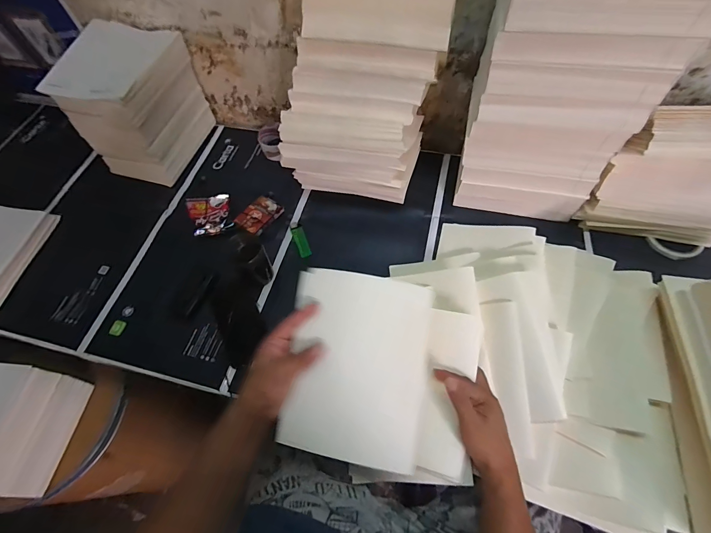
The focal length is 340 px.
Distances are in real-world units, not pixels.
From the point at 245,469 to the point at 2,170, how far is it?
3.527 feet

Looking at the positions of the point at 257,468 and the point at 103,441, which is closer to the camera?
the point at 257,468

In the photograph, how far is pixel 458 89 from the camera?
0.66m

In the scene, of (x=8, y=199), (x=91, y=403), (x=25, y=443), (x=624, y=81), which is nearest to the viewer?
(x=624, y=81)

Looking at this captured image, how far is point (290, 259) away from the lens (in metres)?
0.66

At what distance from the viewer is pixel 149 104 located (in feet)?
2.18

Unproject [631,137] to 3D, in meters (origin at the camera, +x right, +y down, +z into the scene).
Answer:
(0.401, -0.188, 0.491)

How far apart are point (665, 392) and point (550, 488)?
0.648 ft

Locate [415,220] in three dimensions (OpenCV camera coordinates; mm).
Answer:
(121, -93, 686)

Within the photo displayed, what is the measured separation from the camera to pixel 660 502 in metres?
0.40

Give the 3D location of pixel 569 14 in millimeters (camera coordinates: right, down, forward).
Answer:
(246, -290, 389)

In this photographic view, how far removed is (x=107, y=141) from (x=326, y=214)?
20.78 inches

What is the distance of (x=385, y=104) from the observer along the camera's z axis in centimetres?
54.9

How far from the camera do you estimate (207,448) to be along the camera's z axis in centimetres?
38.6

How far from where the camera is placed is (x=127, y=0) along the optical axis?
2.190 feet

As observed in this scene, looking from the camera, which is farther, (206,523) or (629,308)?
(629,308)

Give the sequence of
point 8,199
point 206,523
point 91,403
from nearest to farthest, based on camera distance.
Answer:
point 206,523
point 91,403
point 8,199

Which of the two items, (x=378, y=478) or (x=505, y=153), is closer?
(x=378, y=478)

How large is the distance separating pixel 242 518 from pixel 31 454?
0.52 metres

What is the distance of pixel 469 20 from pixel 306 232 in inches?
18.12

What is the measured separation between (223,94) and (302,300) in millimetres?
641

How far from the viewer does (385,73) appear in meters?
0.52

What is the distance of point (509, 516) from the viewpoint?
38.6 centimetres
